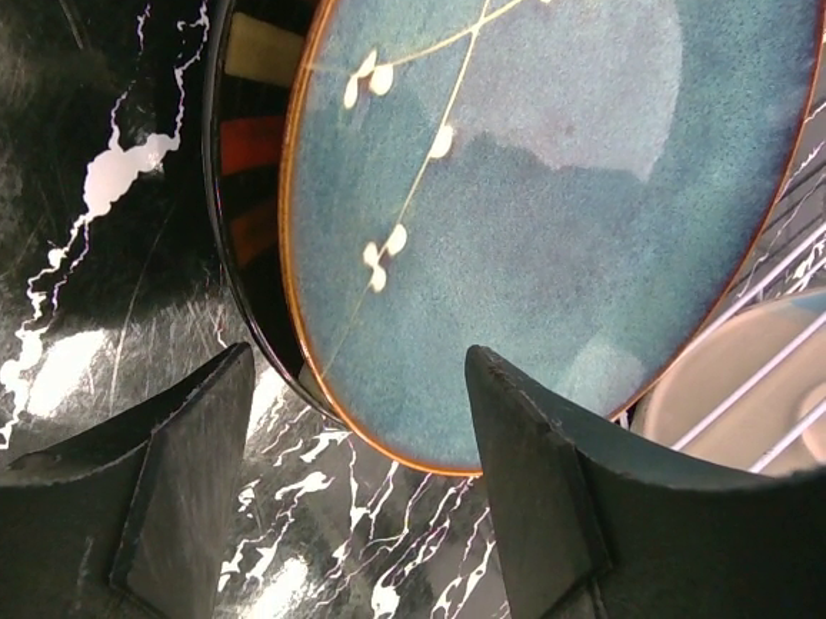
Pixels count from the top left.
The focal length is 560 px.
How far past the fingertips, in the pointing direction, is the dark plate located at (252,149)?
2.2 cm.
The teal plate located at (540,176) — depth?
18.3 cm.
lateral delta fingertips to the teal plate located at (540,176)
5.8 cm to the right.
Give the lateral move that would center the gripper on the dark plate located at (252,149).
2.5 cm to the left.
